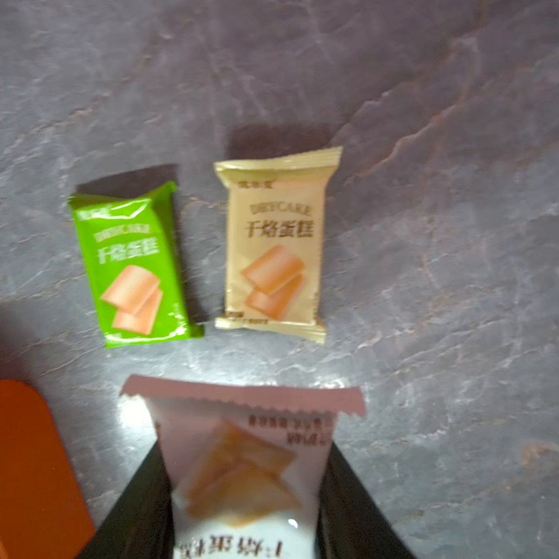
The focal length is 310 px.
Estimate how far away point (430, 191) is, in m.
0.148
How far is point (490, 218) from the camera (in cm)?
14.9
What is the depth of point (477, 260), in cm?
15.3
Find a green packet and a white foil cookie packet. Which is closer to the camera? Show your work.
Green packet: pixel (126, 229), depth: about 14.7 cm
White foil cookie packet: pixel (244, 439), depth: about 7.3 cm
Compare the depths: 7.3 < 14.7
Closer: white foil cookie packet
